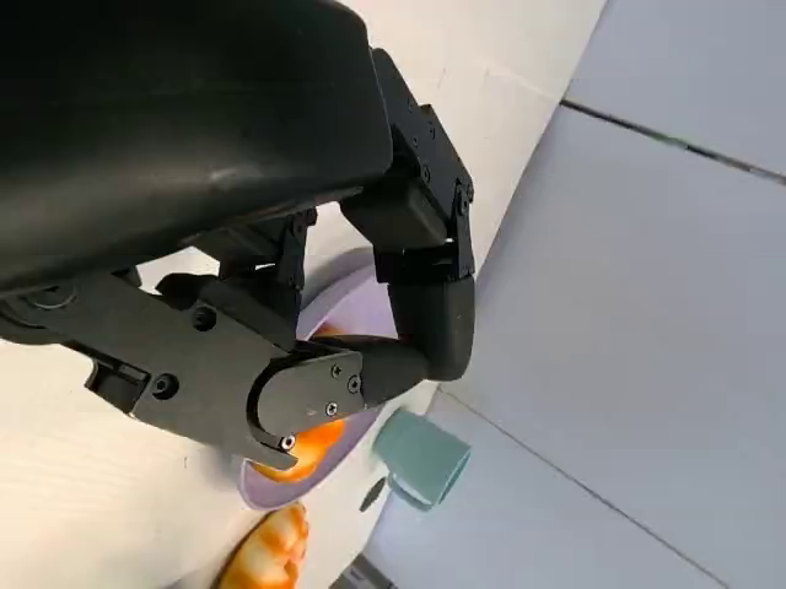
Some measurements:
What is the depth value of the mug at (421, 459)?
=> 52.3 cm
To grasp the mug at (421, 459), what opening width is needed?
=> 9.8 cm
